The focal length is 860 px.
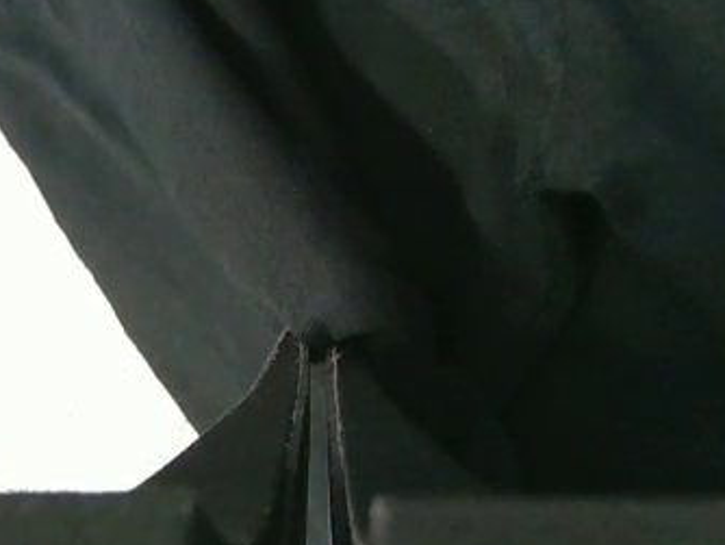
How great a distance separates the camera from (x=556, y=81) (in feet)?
0.419

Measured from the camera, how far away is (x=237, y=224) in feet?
0.538

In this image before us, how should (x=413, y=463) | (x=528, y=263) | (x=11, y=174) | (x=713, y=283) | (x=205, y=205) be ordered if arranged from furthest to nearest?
1. (x=11, y=174)
2. (x=205, y=205)
3. (x=528, y=263)
4. (x=713, y=283)
5. (x=413, y=463)

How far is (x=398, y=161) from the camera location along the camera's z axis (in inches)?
6.23

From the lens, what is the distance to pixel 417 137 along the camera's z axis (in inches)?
6.09

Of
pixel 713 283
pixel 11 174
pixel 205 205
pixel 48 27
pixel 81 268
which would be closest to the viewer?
pixel 713 283

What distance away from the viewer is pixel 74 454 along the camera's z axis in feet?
1.135

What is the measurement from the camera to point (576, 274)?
131 mm

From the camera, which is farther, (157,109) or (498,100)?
(157,109)

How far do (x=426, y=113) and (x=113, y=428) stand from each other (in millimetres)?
205

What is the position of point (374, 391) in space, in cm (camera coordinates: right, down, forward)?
(0.1, 1.5, 11.2)

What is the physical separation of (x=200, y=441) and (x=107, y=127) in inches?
6.62

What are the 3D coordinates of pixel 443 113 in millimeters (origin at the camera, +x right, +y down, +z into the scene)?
(14, -28, 150)

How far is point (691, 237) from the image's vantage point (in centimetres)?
11.6

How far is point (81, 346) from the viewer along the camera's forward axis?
32.0cm

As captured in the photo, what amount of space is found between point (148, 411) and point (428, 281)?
0.159 m

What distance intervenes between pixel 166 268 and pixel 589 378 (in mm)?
133

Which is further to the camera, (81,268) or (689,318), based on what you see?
(81,268)

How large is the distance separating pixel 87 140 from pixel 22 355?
6.42 inches

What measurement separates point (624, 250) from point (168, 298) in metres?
0.142

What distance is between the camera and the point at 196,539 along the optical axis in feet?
0.126

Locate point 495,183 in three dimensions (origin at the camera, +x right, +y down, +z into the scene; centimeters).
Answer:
(2.2, -1.5, 14.2)

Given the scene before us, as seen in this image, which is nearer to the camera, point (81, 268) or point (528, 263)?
point (528, 263)
